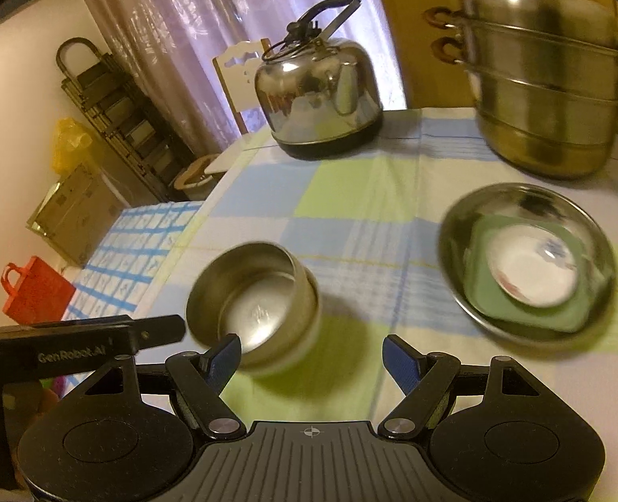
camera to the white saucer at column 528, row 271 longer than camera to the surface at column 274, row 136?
No.
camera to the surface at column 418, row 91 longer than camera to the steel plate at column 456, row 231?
Yes.
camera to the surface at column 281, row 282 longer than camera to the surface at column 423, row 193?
No.
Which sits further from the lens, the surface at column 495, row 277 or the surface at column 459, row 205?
The surface at column 459, row 205.
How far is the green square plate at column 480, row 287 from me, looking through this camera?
26.4 centimetres.
